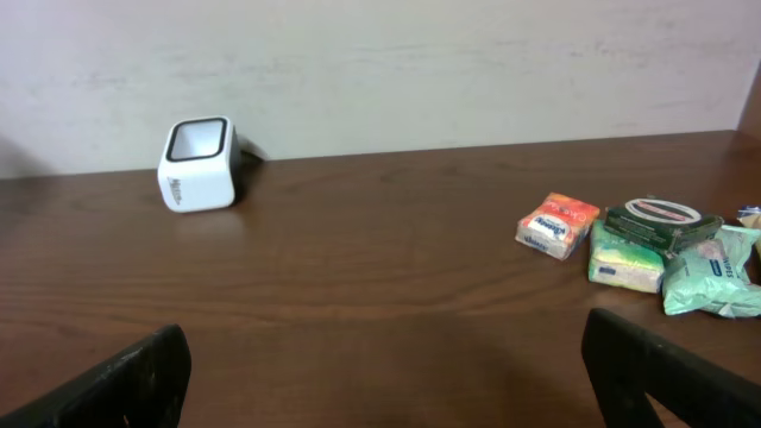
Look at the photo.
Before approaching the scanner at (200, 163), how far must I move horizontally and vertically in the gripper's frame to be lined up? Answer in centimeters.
21.1 to the left, 6.4 down

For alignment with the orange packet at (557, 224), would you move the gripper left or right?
right

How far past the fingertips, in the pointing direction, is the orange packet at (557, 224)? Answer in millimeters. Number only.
255

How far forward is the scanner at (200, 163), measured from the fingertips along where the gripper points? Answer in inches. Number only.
14.3

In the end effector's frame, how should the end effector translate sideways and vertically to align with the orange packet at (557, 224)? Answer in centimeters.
16.8 to the right, 9.0 down

